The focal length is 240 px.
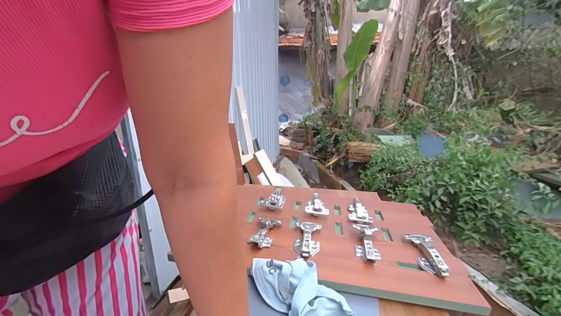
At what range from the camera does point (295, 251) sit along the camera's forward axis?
495mm

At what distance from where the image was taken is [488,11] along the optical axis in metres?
2.038

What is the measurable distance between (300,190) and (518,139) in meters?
2.289

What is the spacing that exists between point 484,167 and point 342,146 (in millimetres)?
1485

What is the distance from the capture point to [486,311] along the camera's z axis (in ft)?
1.300

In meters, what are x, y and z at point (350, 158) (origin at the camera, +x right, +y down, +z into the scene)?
(0.742, 0.005, 2.548)

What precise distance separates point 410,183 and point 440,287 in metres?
1.442

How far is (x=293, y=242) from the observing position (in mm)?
521

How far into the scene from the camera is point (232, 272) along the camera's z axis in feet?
0.688

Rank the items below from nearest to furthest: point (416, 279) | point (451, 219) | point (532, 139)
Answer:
point (416, 279)
point (451, 219)
point (532, 139)

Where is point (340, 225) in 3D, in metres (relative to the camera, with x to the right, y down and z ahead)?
(0.148, 0.169, 0.600)

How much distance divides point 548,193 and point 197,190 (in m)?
1.910

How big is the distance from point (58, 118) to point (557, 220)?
2.439 meters

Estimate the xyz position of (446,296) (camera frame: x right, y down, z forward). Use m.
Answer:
(0.286, 0.239, 0.417)

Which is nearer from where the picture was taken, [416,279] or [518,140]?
[416,279]

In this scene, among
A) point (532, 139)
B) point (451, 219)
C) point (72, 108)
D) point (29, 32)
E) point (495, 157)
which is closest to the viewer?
point (29, 32)

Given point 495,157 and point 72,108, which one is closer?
point 72,108

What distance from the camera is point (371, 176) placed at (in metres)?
2.098

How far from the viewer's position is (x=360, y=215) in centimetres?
63.3

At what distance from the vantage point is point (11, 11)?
4.70 inches

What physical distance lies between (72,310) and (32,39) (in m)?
0.396

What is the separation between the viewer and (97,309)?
0.366 meters

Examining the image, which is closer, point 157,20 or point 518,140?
point 157,20
